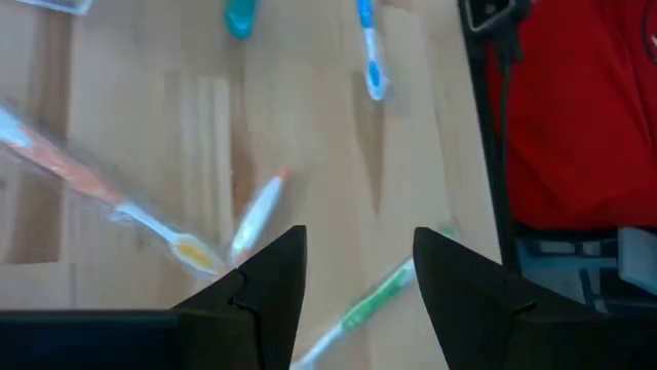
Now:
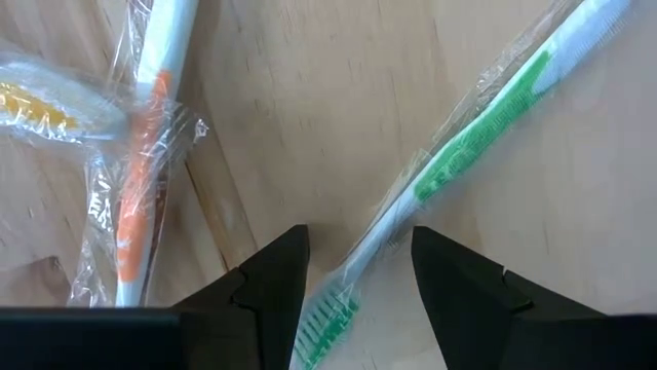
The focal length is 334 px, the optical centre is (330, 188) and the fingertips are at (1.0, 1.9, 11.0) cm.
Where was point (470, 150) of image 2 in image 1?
[370, 309]
